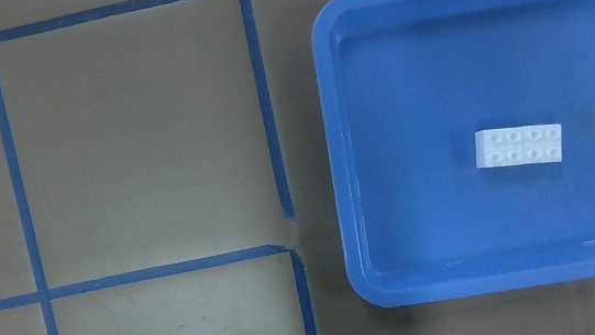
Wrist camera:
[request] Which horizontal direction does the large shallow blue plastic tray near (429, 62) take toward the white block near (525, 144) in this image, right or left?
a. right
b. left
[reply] a
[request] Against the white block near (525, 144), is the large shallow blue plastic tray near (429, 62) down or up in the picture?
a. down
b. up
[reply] b
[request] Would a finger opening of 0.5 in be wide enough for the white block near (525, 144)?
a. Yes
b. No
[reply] b
